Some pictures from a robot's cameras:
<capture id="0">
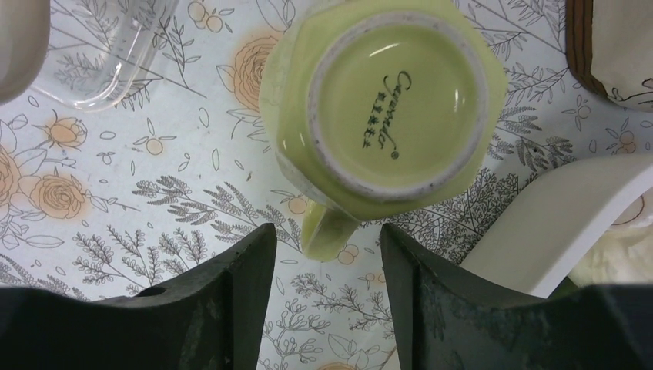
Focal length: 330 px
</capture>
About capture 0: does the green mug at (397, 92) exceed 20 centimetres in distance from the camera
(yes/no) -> No
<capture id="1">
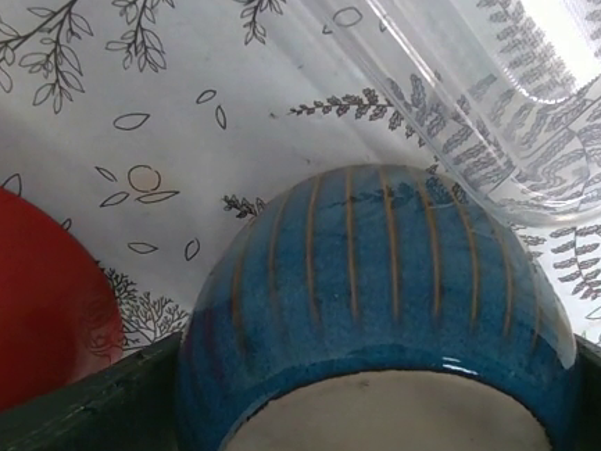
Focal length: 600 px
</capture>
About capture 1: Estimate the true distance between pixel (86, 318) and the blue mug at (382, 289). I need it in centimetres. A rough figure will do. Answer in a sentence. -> My estimate is 8 centimetres.
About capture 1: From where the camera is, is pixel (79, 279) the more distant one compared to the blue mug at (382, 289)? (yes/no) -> Yes
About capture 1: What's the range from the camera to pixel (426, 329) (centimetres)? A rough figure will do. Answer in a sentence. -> I'd say 10 centimetres.
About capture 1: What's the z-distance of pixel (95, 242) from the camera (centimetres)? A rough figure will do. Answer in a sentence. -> It's about 16 centimetres away.
